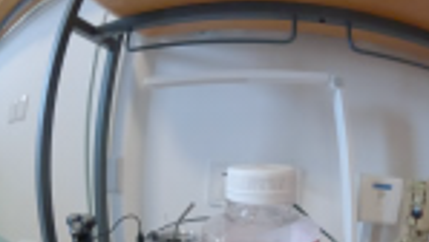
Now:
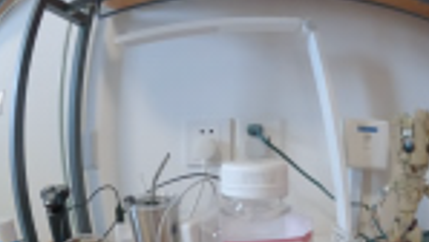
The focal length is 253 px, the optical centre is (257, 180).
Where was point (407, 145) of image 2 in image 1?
[416, 211]
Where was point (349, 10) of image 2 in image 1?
[377, 60]
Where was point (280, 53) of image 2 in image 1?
[306, 104]
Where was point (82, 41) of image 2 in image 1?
[110, 64]
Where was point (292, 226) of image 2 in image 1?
moved
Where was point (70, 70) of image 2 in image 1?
[98, 94]
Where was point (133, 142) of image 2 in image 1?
[158, 175]
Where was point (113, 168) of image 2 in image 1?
[137, 197]
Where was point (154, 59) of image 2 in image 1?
[183, 96]
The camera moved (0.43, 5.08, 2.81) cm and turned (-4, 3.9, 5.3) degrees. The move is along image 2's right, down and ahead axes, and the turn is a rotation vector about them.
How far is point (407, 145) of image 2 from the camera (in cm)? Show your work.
In image 1: (416, 211)
Lens distortion: too large to triangulate
Depth by eye ≈ 29.8 cm
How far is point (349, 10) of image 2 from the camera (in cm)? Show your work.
In image 1: (377, 60)
Lens distortion: too large to triangulate
Depth by eye ≈ 39.5 cm
